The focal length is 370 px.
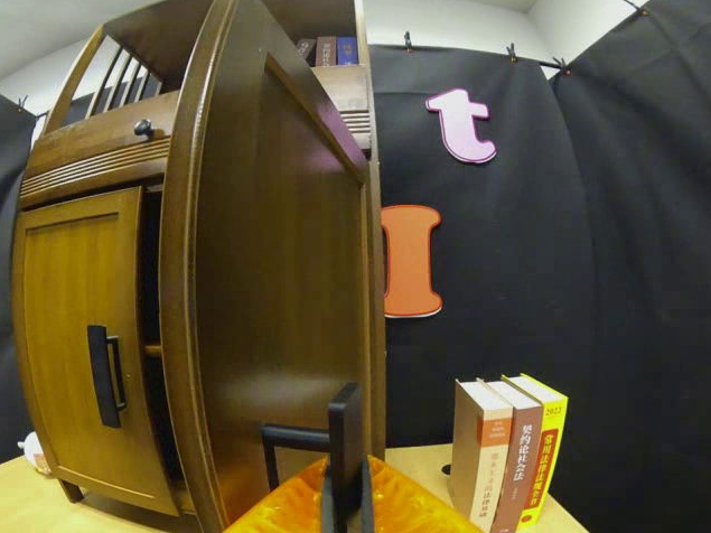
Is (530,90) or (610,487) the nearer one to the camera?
(610,487)

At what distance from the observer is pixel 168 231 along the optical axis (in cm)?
13.2

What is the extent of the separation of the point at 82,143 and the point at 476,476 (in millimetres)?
840

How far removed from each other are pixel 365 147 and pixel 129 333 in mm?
389

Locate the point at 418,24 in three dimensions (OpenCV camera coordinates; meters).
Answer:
(0.266, -1.132, 1.128)

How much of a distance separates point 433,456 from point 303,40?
1179mm

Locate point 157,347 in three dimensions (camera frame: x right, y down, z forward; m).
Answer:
(-0.252, 0.114, 0.394)

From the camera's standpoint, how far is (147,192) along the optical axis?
0.411m

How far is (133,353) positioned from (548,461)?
1.998 feet

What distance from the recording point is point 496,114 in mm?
980

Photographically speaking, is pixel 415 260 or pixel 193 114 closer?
pixel 193 114

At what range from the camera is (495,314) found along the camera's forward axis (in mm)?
917

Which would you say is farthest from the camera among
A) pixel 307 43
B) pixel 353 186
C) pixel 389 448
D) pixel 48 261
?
pixel 389 448

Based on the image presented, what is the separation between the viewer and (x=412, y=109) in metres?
0.990

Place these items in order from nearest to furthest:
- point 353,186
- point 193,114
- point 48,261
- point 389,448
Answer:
1. point 193,114
2. point 353,186
3. point 48,261
4. point 389,448

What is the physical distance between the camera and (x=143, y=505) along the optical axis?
13.91 inches

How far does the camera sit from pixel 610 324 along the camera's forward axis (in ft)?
2.709

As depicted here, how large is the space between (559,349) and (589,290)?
8.60 inches

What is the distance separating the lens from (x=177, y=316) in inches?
5.11

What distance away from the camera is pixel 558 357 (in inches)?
34.63

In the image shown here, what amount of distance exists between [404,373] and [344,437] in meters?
0.856

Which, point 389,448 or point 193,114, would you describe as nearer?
point 193,114

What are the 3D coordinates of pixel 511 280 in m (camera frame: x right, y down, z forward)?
(0.430, 0.038, 0.922)
